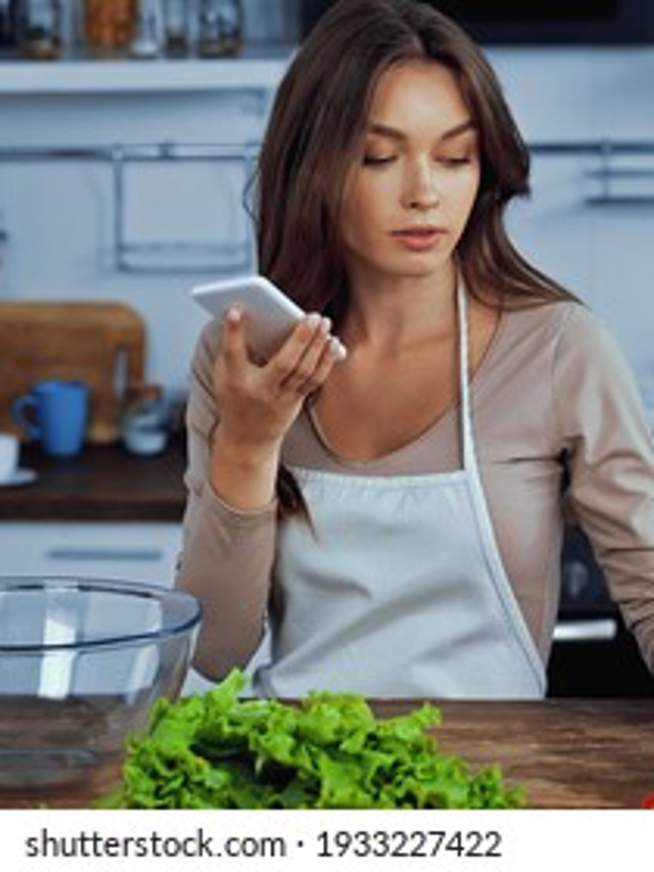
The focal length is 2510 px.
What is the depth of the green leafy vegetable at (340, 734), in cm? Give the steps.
Endpoints: (107, 801), (525, 801)
Physical size ≈ 30.1 cm
Size in the image = 525 − 107 = 418 px
Distance from the camera = focal length × physical size ÷ size in the image = 2510 × 30.1 ÷ 418 = 180.7 cm
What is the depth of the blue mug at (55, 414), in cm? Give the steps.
Endpoints: (55, 379), (55, 458)
Physical size ≈ 13.6 cm
Size in the image = 458 − 379 = 79 px
Distance from the camera = focal length × physical size ÷ size in the image = 2510 × 13.6 ÷ 79 = 432.1 cm
